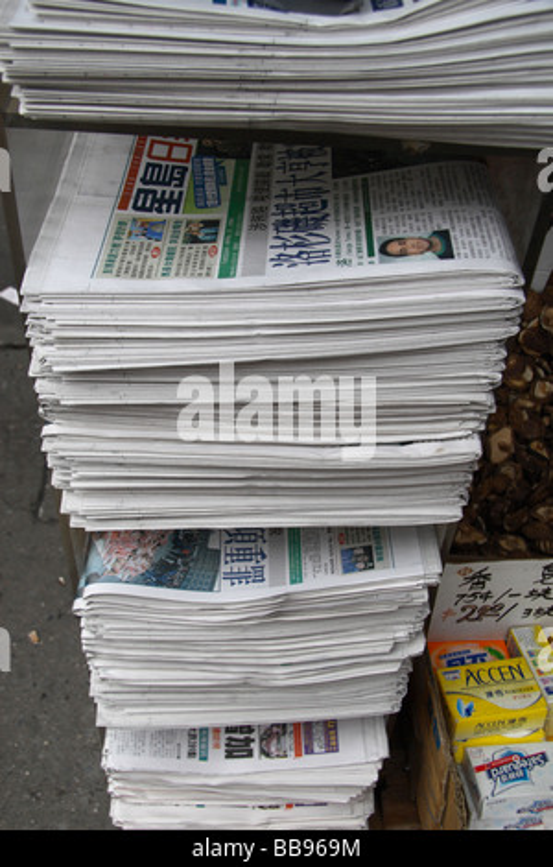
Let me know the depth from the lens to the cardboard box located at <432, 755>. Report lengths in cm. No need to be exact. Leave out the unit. 120
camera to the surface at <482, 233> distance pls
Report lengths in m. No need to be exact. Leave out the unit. 0.92
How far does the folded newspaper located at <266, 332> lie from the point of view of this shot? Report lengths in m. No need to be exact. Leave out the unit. 0.90
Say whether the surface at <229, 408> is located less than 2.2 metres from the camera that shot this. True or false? true
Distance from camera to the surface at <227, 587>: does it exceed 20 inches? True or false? true
